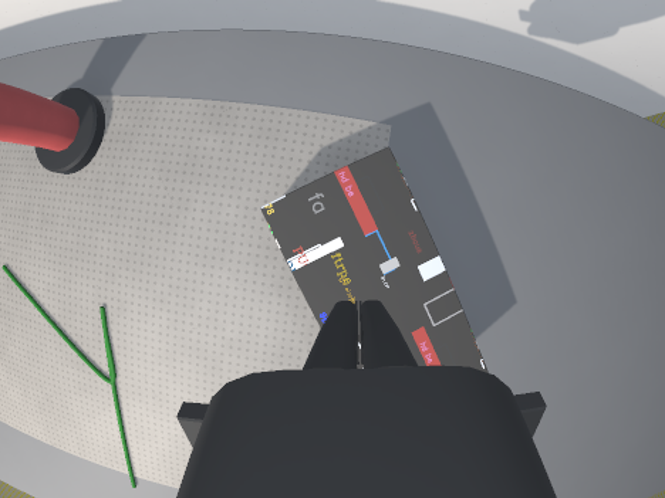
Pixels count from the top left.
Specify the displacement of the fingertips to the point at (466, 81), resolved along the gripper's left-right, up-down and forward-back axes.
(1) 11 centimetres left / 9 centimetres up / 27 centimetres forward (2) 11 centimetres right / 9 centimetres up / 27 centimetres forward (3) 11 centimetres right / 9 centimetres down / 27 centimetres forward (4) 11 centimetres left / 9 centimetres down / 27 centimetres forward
2
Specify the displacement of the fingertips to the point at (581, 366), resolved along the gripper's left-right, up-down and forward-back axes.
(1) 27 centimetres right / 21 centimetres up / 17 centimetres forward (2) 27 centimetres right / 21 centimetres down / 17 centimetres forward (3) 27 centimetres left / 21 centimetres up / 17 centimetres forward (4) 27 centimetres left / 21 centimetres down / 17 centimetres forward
2
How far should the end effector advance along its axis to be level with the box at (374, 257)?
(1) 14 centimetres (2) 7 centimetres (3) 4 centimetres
1
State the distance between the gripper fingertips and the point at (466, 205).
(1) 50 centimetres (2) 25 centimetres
2
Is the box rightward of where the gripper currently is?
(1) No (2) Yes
2
